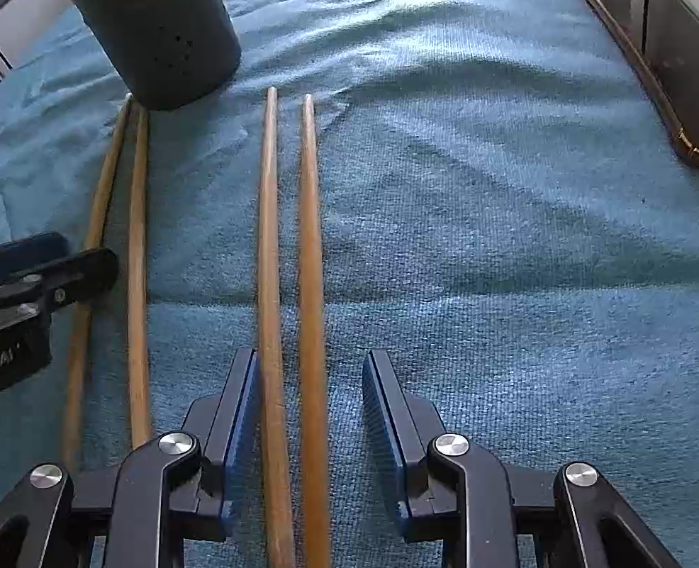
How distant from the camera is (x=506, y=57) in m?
0.191

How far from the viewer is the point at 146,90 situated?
213mm

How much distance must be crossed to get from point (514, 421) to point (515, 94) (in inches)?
5.65

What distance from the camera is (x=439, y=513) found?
6.8 centimetres

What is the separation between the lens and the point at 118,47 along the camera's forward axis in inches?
7.27

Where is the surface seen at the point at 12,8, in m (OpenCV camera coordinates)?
(-0.928, -0.755, 0.751)

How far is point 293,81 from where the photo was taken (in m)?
0.212

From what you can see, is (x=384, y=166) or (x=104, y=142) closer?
(x=384, y=166)

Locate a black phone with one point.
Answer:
(685, 78)

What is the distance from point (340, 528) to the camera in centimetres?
11.1

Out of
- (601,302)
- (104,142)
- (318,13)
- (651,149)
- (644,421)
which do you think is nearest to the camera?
(644,421)

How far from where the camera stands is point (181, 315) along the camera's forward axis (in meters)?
0.156

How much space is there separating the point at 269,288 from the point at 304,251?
0.019 metres

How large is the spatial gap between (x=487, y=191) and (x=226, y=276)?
0.342 ft

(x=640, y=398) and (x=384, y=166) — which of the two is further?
(x=384, y=166)

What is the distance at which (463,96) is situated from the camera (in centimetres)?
18.3

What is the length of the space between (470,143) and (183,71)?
15.8 centimetres

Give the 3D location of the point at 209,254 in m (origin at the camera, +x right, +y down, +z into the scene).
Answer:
(-0.056, -0.012, 0.168)
